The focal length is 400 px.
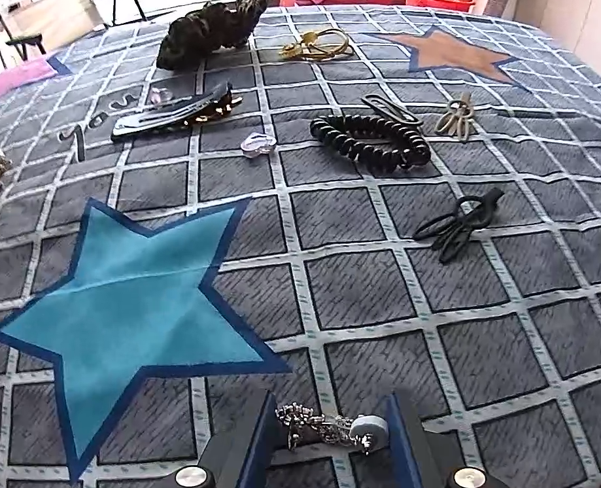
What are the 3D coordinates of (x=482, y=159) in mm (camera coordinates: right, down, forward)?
(103, -51, 211)

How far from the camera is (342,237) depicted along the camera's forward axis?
0.565 feet

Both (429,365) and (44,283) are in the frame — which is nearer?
(429,365)

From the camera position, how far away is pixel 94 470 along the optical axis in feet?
0.353

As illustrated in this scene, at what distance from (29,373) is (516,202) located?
0.241 m

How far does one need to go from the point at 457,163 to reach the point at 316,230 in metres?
0.094

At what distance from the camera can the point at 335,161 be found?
0.682ft

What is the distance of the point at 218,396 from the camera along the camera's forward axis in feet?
0.413

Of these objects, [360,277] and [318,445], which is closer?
[318,445]

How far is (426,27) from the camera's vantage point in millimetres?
376

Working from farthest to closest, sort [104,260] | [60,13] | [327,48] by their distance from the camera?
1. [60,13]
2. [327,48]
3. [104,260]

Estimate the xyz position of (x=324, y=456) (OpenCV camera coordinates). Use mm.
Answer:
(7, 65, 112)

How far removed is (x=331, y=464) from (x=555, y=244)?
0.478 ft

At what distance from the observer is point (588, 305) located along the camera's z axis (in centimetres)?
14.5

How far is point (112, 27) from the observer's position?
1384mm

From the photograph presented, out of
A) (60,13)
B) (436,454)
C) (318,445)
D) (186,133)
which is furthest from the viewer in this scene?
(60,13)

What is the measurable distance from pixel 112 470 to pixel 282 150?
0.564ft

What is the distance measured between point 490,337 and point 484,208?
7.1cm

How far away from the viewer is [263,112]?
0.242 m

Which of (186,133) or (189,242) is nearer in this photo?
(189,242)

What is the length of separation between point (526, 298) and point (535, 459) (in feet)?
0.223

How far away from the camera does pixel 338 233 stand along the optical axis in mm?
173

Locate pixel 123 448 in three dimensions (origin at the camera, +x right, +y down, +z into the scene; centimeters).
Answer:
(-6.1, 6.6, 11.4)
